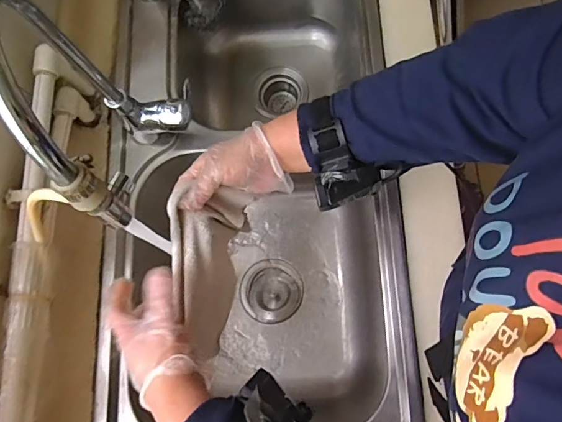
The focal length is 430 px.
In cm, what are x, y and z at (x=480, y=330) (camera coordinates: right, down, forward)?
(14.1, 8.4, 29.7)

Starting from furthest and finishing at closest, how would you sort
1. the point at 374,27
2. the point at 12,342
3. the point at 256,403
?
the point at 374,27 > the point at 12,342 > the point at 256,403

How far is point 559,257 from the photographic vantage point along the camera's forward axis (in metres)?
0.249

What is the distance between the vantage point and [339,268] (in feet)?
2.498

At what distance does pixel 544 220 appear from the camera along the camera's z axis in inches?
10.32

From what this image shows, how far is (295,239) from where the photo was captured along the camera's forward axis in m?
0.785

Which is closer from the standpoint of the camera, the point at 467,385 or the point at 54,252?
the point at 467,385

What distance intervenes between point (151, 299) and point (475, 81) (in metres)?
0.356

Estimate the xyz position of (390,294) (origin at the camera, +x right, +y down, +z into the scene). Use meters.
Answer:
(0.144, 0.108, 0.555)

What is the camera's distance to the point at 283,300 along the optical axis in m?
0.769

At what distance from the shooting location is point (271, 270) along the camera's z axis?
2.573ft

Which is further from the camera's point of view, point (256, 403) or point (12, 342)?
point (12, 342)

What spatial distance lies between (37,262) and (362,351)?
45.9cm

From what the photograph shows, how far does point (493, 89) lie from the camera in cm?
33.6

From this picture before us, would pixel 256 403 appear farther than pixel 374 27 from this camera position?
No

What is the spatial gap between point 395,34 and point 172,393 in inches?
34.35

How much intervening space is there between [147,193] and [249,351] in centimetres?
31.5

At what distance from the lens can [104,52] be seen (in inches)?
27.03

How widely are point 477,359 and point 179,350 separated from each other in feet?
0.836

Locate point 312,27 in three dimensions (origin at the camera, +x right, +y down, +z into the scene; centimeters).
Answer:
(6.0, -34.4, 79.8)

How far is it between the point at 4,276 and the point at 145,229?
203 millimetres

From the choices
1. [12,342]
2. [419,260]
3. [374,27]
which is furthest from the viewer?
[374,27]

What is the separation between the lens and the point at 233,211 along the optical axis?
1.689 feet
